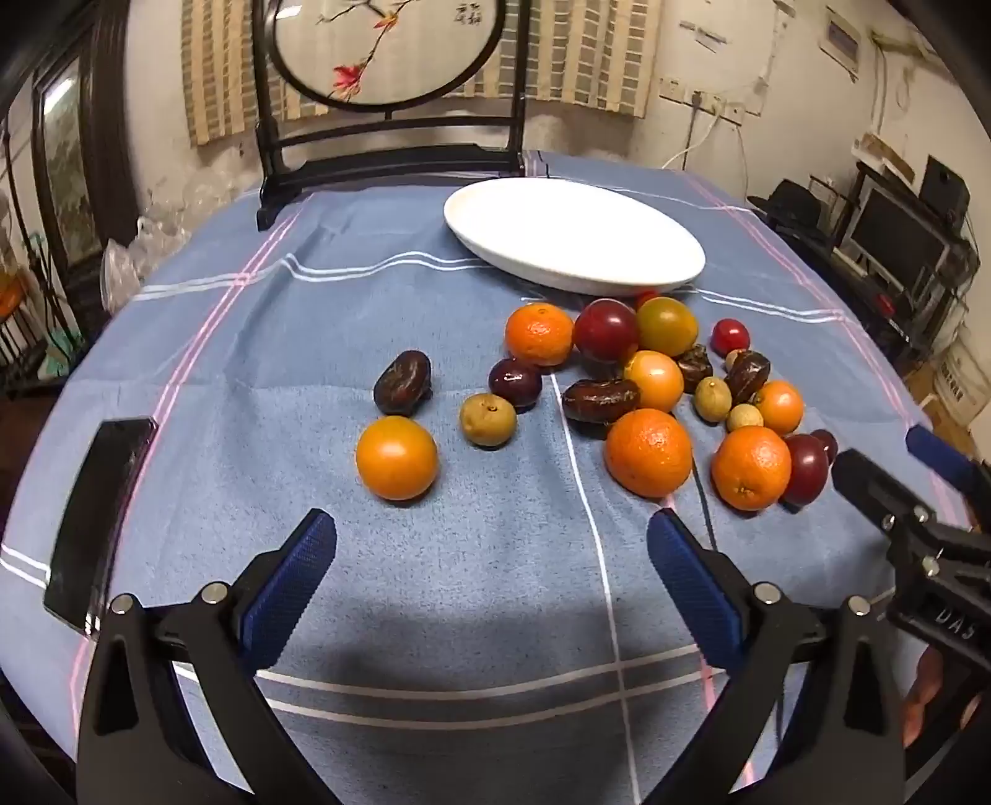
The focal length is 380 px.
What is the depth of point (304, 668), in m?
0.116
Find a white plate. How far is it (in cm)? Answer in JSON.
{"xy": [558, 233], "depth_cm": 36.0}
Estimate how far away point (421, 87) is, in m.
0.718
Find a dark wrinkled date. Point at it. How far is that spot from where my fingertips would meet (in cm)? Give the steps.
Where the fingertips would meet: at (489, 506), depth ≈ 13.1 cm
Dark wrinkled date: at (404, 384), depth ≈ 19.3 cm
Ahead = object depth − fingertip depth = 19.3 − 13.1 = 6.2 cm
Right of the fingertips ≈ -4.4 cm
Down from the fingertips ≈ -4.7 cm
Total distance = √(ahead² + right² + down²) = √(6.2² + (-4.4)² + (-4.7)²) = 8.9 cm
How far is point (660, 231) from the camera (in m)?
0.361
